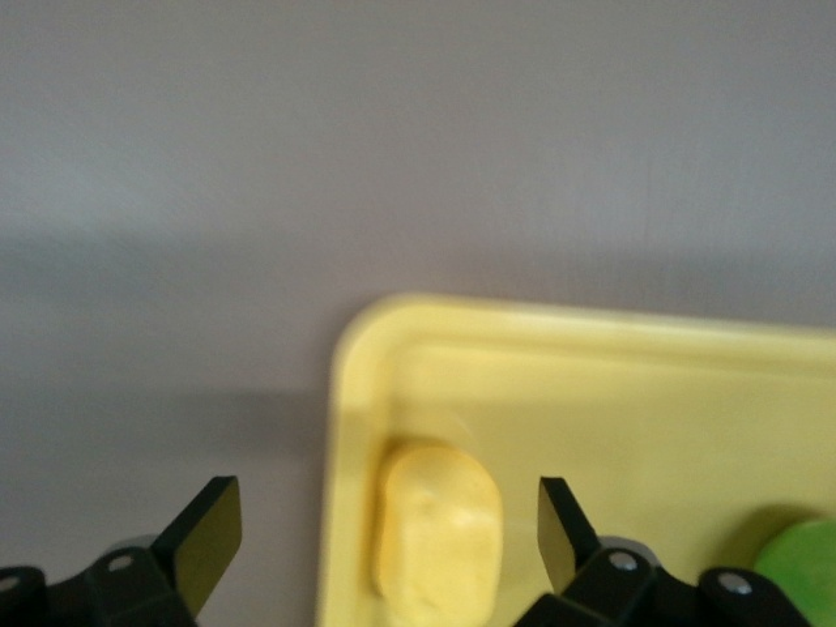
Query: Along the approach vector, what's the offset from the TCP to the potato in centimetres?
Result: 7.0 cm or so.
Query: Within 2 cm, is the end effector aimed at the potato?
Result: No.
